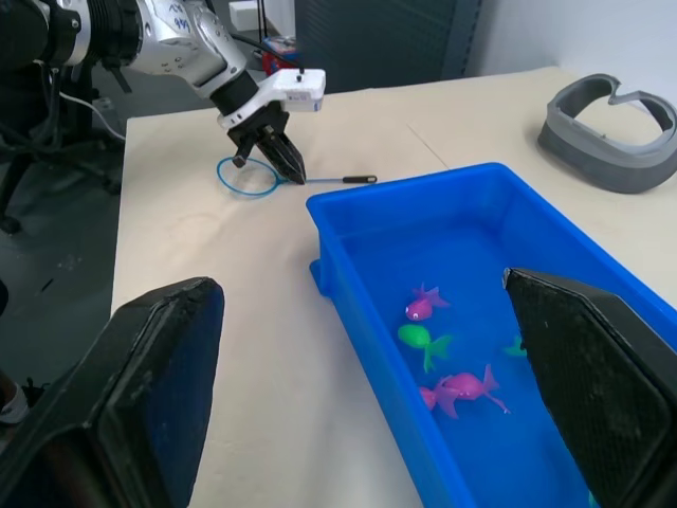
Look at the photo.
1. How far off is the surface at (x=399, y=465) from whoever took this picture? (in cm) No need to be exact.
25 cm.
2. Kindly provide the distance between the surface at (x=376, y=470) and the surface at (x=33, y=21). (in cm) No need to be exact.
38 cm.
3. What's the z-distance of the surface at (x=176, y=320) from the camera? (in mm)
70 mm.
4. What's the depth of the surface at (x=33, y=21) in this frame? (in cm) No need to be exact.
29 cm.
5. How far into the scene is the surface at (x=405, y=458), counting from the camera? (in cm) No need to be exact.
25 cm.
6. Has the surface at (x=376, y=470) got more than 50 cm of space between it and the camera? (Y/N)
N.
